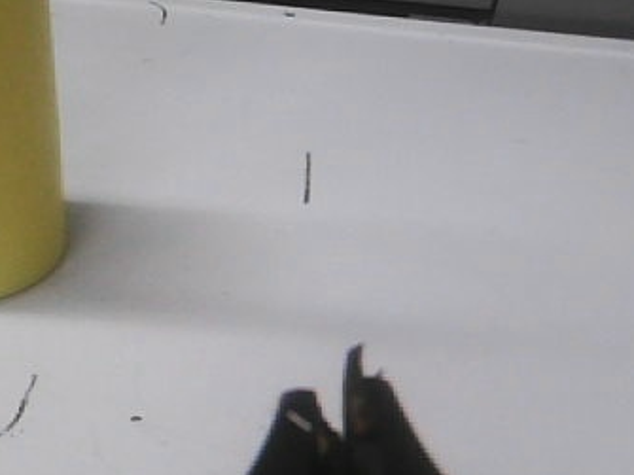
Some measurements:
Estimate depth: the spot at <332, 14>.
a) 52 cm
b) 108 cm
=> a)
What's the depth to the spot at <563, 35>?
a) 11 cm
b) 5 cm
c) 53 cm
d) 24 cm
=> c)
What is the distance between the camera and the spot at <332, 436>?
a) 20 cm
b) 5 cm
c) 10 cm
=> c)
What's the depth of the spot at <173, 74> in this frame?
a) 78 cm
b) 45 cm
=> b)
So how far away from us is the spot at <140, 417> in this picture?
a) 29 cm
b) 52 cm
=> a)
